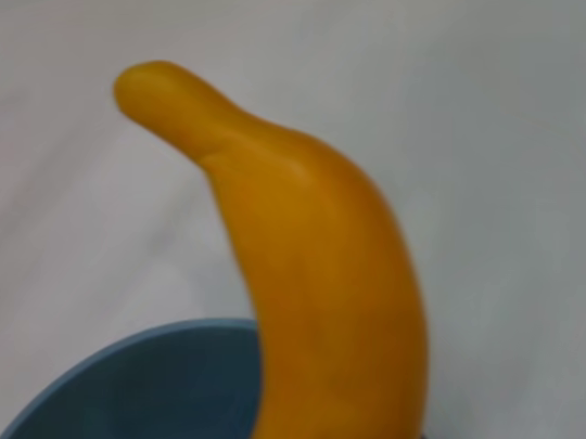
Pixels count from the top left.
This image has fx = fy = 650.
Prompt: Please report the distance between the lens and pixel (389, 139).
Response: About 0.308 metres.

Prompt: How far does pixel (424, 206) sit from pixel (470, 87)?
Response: About 0.069 metres.

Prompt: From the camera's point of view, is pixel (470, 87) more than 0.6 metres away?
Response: Nope.

